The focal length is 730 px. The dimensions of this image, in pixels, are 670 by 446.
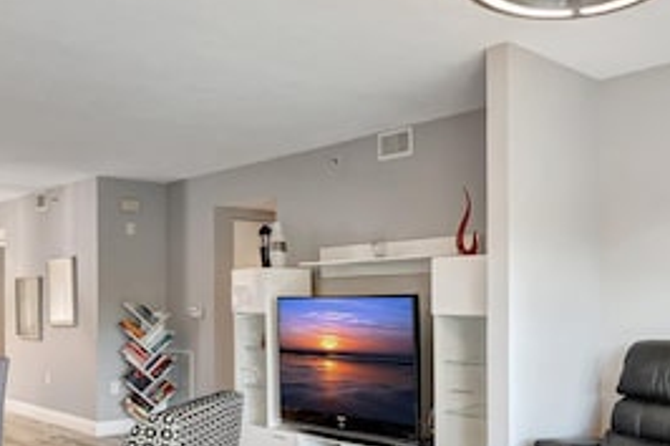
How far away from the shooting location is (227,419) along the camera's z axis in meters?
2.85

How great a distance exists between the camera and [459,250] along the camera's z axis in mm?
4385

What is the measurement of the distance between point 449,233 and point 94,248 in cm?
421

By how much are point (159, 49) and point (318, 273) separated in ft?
8.10

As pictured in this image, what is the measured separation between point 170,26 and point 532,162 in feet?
6.01

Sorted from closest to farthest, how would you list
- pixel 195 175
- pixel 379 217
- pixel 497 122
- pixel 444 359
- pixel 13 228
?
pixel 497 122, pixel 444 359, pixel 379 217, pixel 195 175, pixel 13 228

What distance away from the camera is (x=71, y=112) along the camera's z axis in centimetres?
537

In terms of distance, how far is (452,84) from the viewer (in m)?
4.35

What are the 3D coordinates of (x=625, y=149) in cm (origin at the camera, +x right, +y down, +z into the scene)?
(163, -41, 392)

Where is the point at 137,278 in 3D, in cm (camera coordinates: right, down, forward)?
(-193, 61, 794)

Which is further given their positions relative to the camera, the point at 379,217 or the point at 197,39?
the point at 379,217

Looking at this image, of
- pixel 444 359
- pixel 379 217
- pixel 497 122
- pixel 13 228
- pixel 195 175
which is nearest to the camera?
pixel 497 122

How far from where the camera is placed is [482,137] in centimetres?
479

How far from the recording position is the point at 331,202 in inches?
238

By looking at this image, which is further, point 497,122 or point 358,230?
point 358,230

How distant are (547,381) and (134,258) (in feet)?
17.5

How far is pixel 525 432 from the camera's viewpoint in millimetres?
3459

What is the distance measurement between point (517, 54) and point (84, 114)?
10.1 feet

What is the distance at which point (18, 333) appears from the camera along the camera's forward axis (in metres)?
9.24

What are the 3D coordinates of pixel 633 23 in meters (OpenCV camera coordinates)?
(1.39, -0.92, 3.29)

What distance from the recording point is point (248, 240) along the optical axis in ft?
26.5

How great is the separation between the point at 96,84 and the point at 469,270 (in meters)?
2.42

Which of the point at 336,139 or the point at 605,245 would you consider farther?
the point at 336,139
